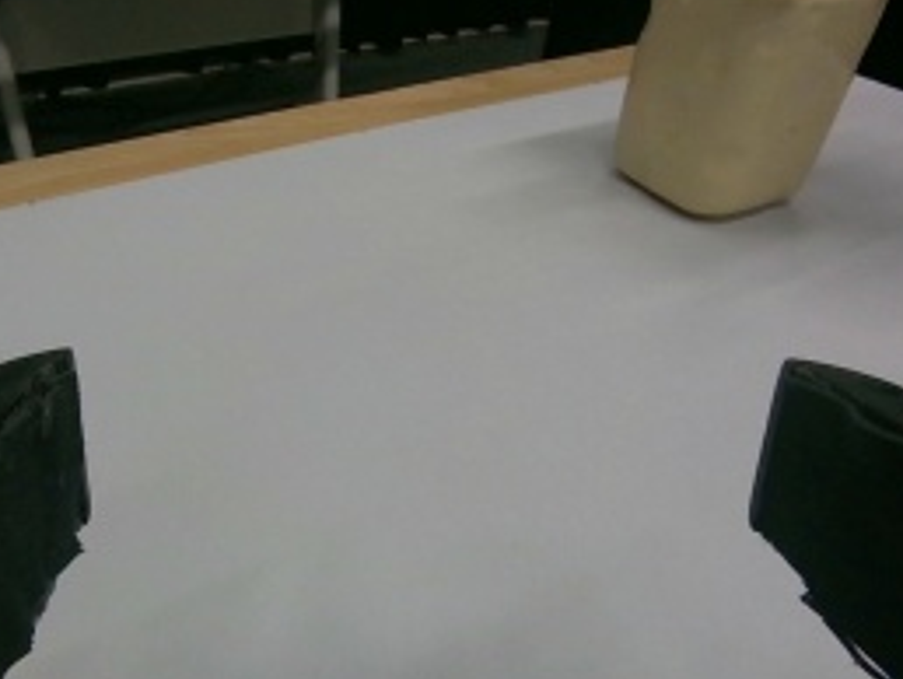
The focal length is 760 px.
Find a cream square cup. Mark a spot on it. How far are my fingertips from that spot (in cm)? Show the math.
Where the fingertips would meet: at (414, 415), depth ~ 11.4 cm
Cream square cup: at (740, 78), depth ~ 34.5 cm
Forward = object depth - fingertip depth = 34.5 - 11.4 = 23.1 cm
Right of the fingertips ~ 16.9 cm
Down from the fingertips ~ -13.8 cm
Distance = sqrt(forward**2 + right**2 + down**2) = sqrt(23.1**2 + 16.9**2 + (-13.8)**2) = 31.8 cm
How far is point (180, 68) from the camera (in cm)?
215.4
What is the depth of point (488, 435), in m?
0.269
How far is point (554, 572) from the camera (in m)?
0.226
